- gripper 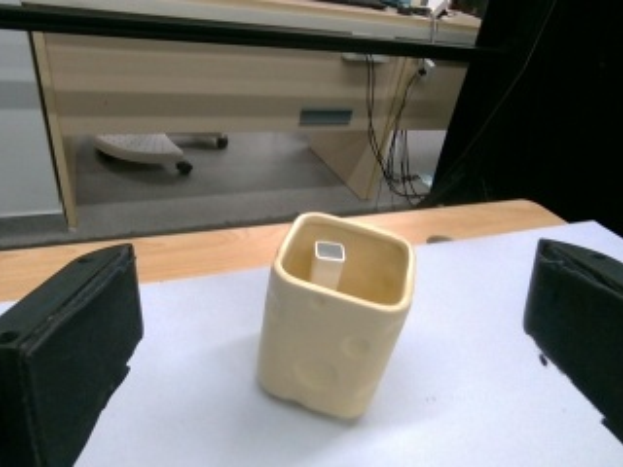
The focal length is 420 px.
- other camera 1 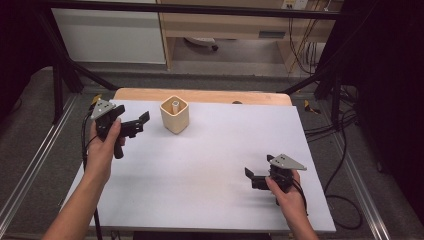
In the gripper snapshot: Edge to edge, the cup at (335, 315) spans 7.9 centimeters.
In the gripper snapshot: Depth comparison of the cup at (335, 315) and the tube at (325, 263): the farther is the tube.
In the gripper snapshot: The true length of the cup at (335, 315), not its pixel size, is 12.6 centimeters.
